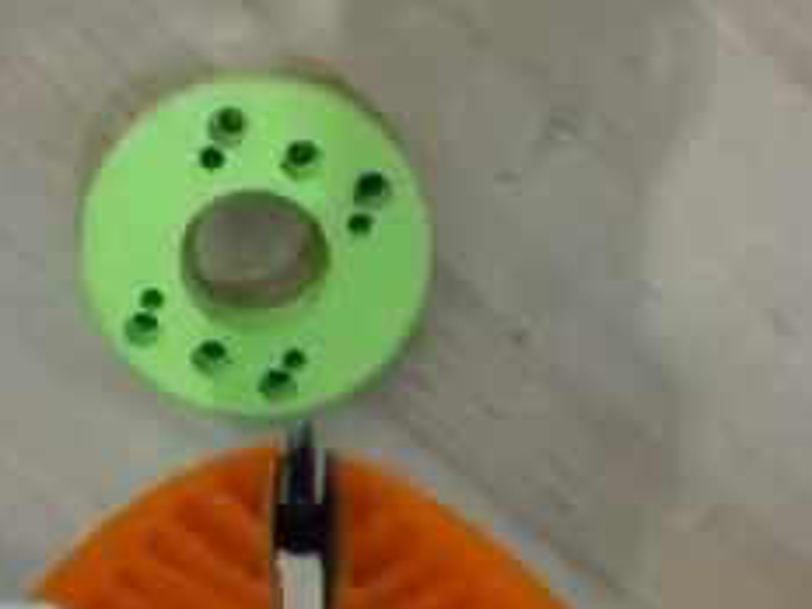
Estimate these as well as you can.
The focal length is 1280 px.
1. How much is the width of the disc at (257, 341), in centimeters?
Best guess: 8.7 centimeters.
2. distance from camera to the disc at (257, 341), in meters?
It's about 0.337 meters away.
